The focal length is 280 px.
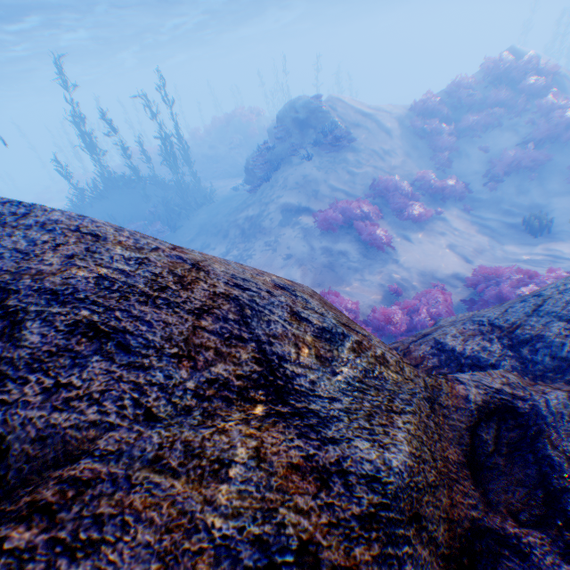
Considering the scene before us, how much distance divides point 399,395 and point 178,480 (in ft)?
3.47

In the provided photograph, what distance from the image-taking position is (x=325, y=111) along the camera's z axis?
14.0 metres

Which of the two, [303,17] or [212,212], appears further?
[303,17]

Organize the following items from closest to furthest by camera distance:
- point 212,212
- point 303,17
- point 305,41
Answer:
1. point 212,212
2. point 303,17
3. point 305,41

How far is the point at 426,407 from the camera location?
1.52 meters

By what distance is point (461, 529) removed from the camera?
140 cm

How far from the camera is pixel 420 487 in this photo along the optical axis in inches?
44.4

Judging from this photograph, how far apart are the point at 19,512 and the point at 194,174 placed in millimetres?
21030

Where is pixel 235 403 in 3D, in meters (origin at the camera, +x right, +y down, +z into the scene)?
(-0.20, 0.48, 1.14)

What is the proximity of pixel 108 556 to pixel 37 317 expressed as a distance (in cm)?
84

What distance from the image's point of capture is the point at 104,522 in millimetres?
800

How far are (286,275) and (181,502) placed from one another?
31.0ft

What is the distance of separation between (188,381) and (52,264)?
82 centimetres

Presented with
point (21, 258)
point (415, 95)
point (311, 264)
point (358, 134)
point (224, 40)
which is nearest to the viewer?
point (21, 258)

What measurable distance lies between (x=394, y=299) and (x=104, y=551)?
8015 millimetres

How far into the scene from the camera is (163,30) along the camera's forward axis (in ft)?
99.8

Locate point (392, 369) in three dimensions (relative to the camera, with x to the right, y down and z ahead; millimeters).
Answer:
(612, 480, 1625)

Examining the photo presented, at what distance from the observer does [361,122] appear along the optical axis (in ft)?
47.1

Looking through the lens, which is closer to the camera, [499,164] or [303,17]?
[499,164]

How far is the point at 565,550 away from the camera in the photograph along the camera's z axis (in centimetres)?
152

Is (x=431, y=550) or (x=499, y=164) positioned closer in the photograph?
(x=431, y=550)

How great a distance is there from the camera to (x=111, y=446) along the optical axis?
90 centimetres

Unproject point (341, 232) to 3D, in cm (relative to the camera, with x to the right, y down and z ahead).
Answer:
(215, -201, 1081)
